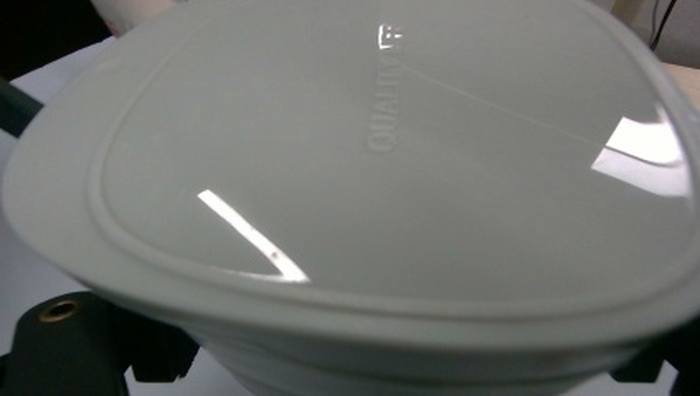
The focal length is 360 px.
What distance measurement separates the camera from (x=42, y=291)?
0.202 metres
